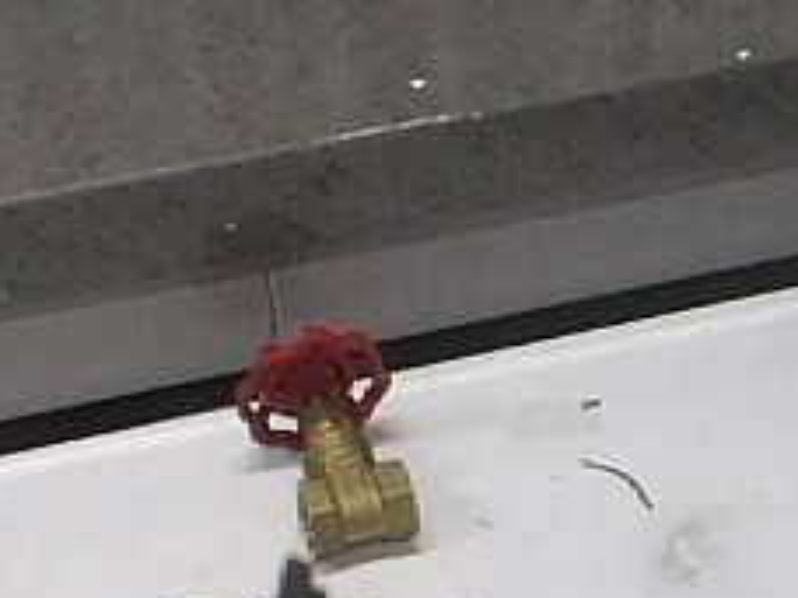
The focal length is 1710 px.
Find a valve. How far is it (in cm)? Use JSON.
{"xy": [313, 386], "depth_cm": 55.7}
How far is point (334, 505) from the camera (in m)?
0.52
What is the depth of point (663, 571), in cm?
50.7
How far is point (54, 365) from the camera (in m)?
0.59
